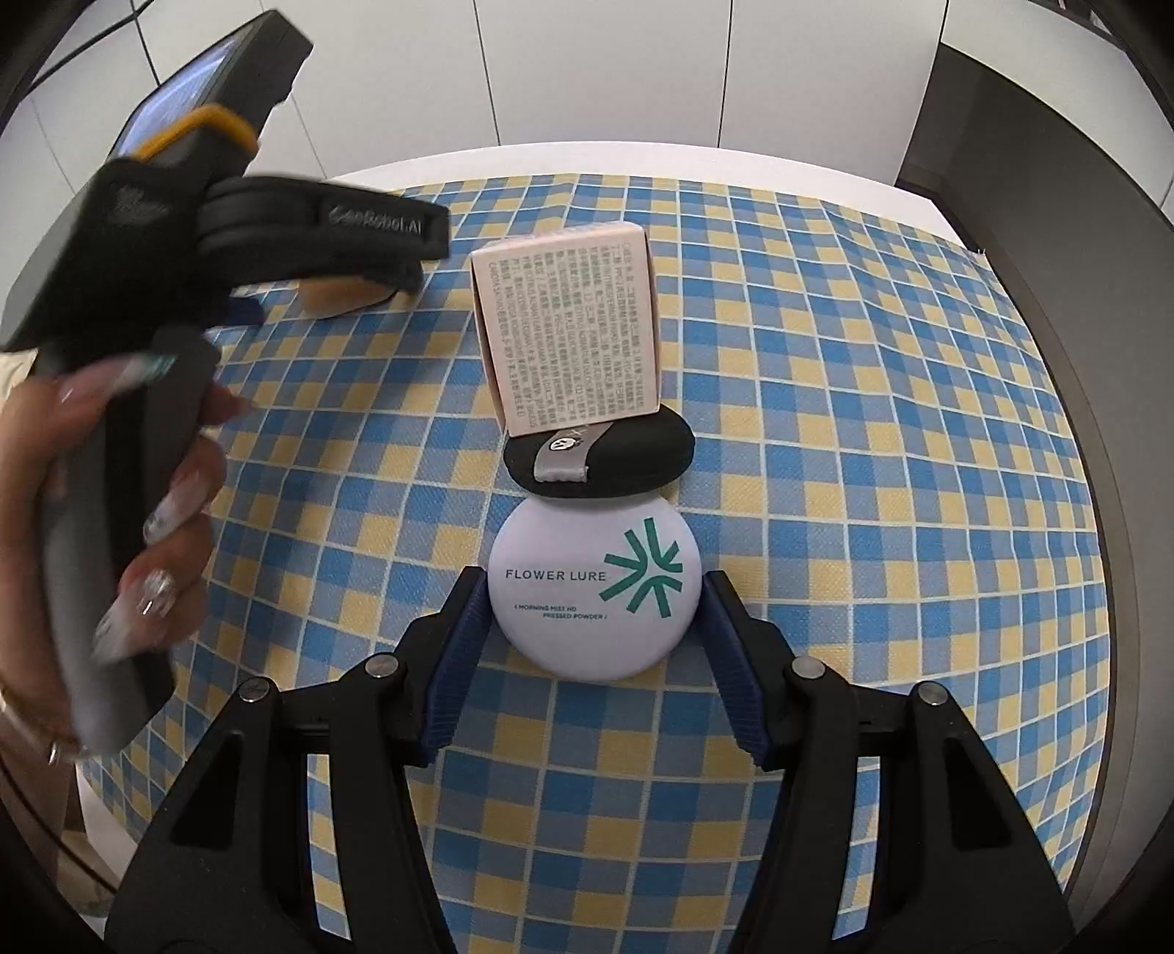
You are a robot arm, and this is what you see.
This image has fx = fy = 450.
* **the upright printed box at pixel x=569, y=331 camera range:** 10.5 centimetres.
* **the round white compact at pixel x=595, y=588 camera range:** 10.9 centimetres.
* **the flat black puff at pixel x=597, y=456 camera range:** 11.3 centimetres.
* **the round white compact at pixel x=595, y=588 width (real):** 5.4 centimetres.
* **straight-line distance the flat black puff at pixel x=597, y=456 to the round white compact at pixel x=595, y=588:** 3.3 centimetres.
